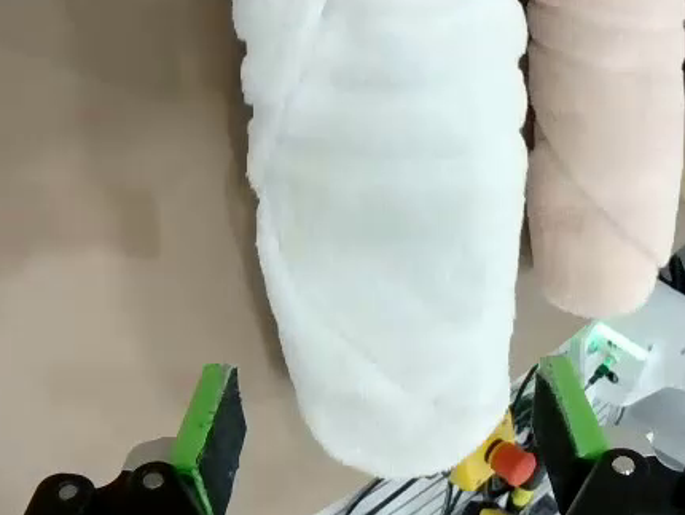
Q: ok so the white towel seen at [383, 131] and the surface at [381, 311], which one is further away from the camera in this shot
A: The surface at [381, 311]
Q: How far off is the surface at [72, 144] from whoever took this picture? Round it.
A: 16 centimeters
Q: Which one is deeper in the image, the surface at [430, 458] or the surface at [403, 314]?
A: The surface at [430, 458]
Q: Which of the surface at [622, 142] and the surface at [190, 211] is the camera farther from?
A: The surface at [622, 142]
